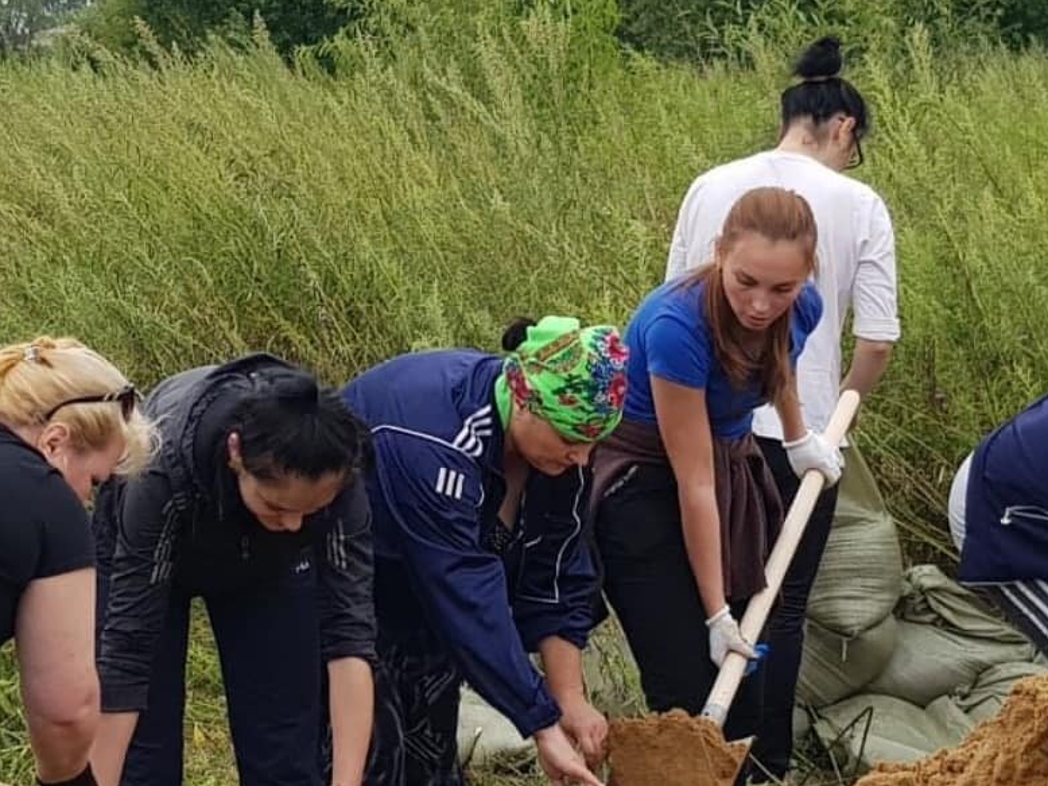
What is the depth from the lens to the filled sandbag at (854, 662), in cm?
445.3
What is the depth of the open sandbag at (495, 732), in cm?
433.2
